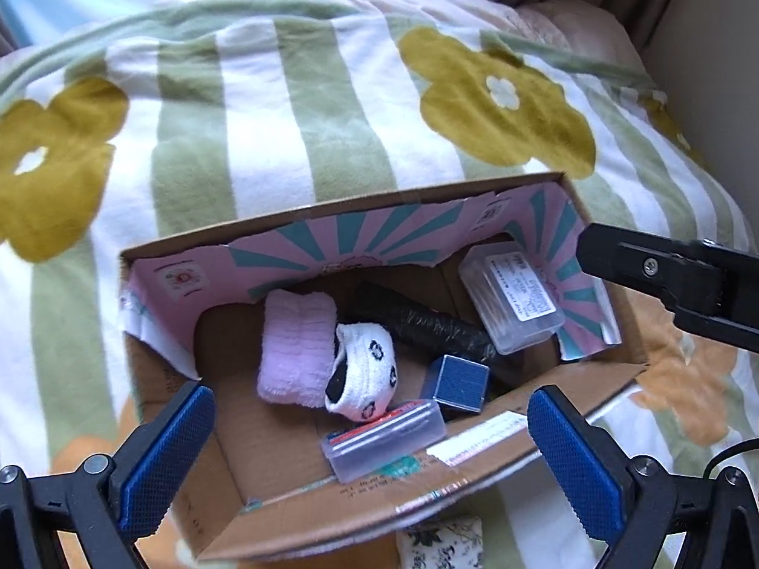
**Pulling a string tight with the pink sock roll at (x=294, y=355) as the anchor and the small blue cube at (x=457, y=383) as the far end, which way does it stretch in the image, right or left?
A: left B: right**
B

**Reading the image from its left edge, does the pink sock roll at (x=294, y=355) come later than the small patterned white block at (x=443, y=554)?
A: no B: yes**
A

